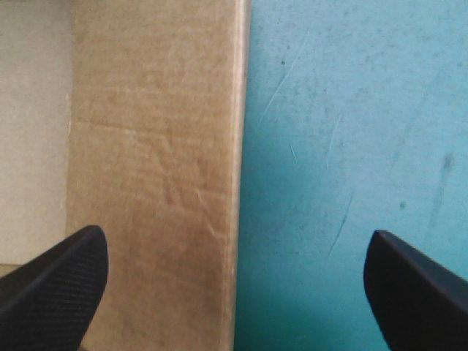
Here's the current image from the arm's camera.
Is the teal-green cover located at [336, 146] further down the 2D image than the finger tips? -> No.
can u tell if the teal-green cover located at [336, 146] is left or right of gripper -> Right for the teal-green cover located at [336, 146].
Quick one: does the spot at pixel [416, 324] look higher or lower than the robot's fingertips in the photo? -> The spot at pixel [416, 324] is lower in the photo.
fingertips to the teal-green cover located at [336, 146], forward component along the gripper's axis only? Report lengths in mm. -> Approximately 112 millimeters.
